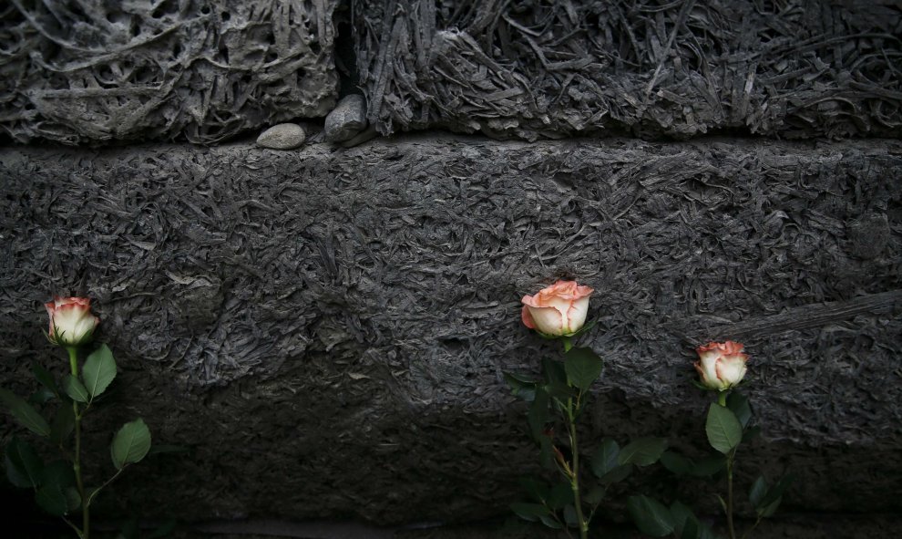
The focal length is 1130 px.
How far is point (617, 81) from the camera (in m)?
0.97
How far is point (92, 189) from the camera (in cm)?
100.0
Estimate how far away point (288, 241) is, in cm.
99.7
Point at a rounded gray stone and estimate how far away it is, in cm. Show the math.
Pixel: (282, 137)
Opposite edges: (257, 139), (305, 133)
Span in the image = √((305 − 257)² + (139 − 133)²) = 48 px
Physical span ≈ 4.2 cm
Depth = focal length × physical span / span in the image = 1130 × 4.2 / 48 = 98.9 cm
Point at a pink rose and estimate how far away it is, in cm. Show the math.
Pixel: (557, 308)
Opposite edges: (523, 319), (593, 291)
Span in the image = √((593 − 523)² + (319 − 291)²) = 75 px
Physical span ≈ 6.4 cm
Depth = focal length × physical span / span in the image = 1130 × 6.4 / 75 = 96.4 cm
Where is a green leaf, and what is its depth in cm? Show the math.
Pixel: (98, 370)
Opposite edges: (91, 398), (106, 345)
Span in the image = √((106 − 91)² + (398 − 345)²) = 55 px
Physical span ≈ 4.8 cm
Depth = focal length × physical span / span in the image = 1130 × 4.8 / 55 = 98.6 cm
